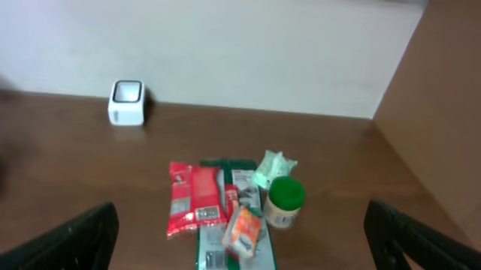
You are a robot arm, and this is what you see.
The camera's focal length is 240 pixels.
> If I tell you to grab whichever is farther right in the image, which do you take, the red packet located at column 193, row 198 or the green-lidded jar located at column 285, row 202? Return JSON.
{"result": "the green-lidded jar"}
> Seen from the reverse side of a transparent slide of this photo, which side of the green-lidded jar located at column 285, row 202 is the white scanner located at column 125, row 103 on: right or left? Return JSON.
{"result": "right"}
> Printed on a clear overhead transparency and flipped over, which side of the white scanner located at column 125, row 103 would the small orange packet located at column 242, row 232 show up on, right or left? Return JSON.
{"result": "left"}
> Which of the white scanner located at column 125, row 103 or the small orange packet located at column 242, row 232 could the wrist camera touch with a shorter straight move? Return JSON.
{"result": "the small orange packet"}
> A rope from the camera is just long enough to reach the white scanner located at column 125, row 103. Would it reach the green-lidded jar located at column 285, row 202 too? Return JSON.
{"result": "yes"}
